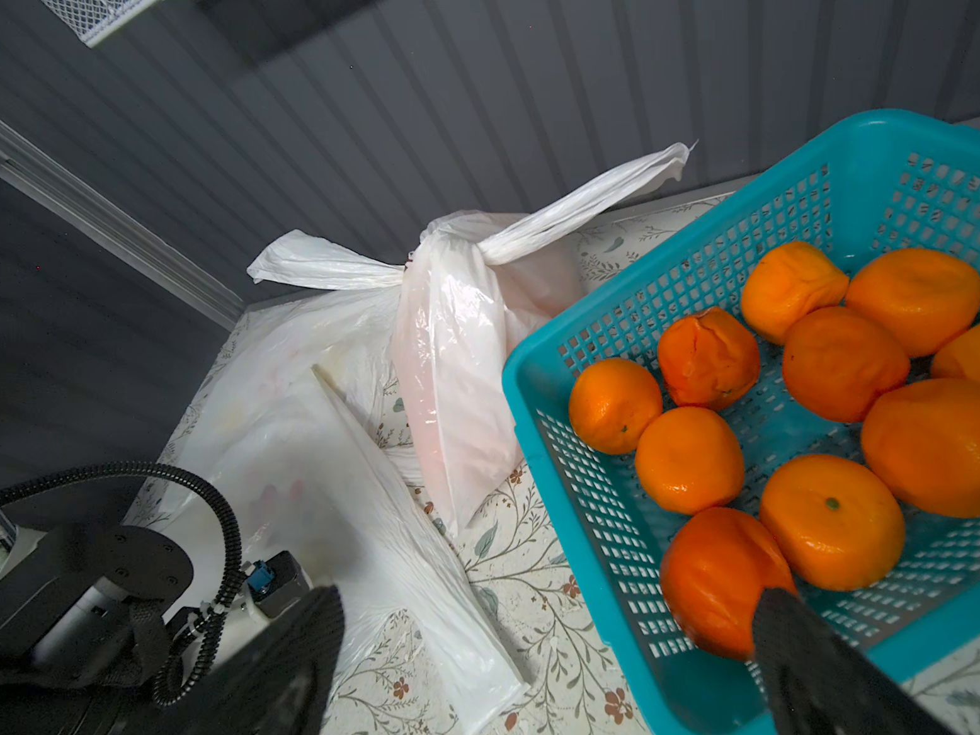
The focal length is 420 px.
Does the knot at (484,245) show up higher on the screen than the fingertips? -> yes
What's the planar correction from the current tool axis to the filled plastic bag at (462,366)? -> left by 0.070 m, then down by 0.051 m
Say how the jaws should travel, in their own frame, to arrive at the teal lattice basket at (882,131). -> right by 0.236 m, then up by 0.096 m, then forward by 0.285 m
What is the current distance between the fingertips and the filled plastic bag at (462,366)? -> 0.240 m
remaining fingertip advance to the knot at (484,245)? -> 0.269 m
